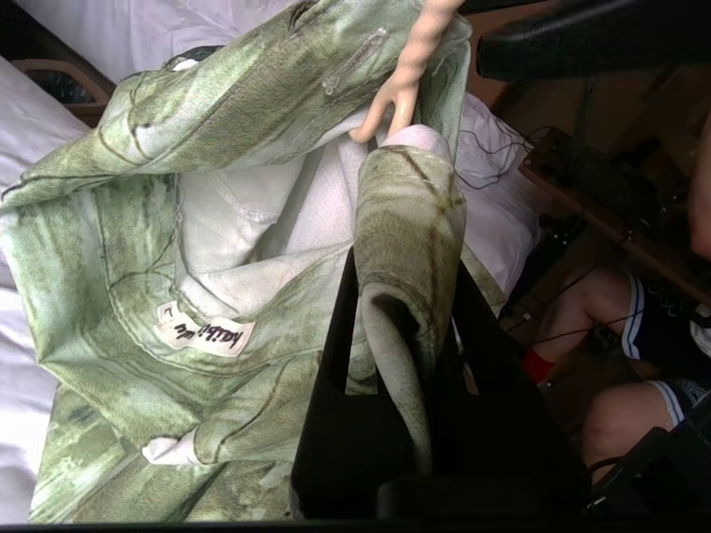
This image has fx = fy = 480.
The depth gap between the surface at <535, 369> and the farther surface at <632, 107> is 234 cm.
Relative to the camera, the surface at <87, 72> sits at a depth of 132 cm.
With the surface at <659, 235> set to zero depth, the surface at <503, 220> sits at 20 cm.
